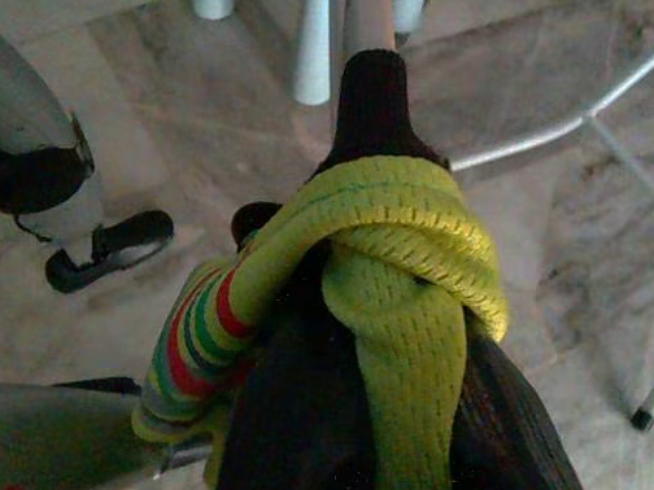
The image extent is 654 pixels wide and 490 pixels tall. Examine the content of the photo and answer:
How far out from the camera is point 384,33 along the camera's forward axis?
9.8cm

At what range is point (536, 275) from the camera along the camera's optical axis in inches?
32.21

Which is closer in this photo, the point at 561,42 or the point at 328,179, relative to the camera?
the point at 328,179

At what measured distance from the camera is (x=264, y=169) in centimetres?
83.7

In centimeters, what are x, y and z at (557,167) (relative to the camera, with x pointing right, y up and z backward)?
(39.4, 13.2, -89.1)

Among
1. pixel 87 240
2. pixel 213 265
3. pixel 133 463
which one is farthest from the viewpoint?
pixel 87 240

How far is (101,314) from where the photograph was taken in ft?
2.405

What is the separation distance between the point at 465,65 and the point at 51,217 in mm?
753

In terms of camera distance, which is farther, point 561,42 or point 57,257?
point 561,42

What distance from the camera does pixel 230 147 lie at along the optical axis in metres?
0.847

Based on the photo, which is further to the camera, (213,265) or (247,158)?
(247,158)

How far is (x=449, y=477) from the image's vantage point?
0.055m

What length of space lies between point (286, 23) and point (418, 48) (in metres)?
0.245

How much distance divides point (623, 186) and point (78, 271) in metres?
0.877

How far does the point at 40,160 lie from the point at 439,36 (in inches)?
30.19

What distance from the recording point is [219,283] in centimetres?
8.1

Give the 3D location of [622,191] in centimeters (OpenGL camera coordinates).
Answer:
(50.3, 9.2, -88.7)

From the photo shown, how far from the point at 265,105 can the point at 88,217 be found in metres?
0.438

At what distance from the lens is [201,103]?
872 millimetres

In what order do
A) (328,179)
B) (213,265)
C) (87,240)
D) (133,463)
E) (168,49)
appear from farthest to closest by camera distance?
(168,49) > (87,240) > (133,463) > (213,265) > (328,179)

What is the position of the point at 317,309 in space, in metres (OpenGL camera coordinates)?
(-0.001, -0.008, -0.066)

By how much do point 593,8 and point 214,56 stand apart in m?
0.749

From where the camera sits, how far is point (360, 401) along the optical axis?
5.7cm
